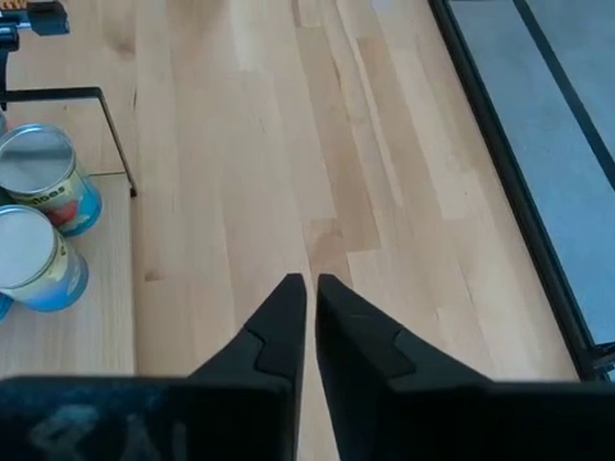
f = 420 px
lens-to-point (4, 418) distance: 32 millimeters.
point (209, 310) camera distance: 448 millimeters.
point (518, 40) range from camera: 2036 millimeters.
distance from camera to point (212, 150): 526 millimeters.
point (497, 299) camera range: 525 millimeters.
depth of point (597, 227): 1677 millimeters.
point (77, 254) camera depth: 377 millimeters.
